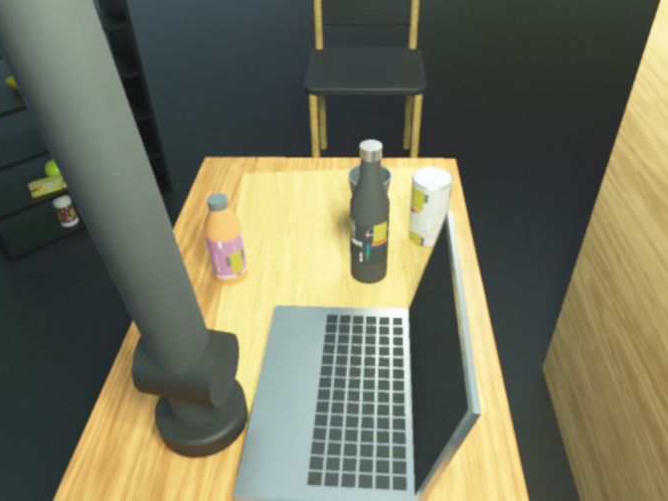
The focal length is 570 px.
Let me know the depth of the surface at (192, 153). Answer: About 2622 mm from the camera.
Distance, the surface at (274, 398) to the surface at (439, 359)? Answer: Best guess: 228 mm.
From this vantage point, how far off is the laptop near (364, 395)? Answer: Depth: 728 mm.
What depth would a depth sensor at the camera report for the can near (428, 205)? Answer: Close to 915 mm.
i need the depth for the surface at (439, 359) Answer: Close to 627 mm.
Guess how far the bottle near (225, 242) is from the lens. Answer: That's 857 mm.
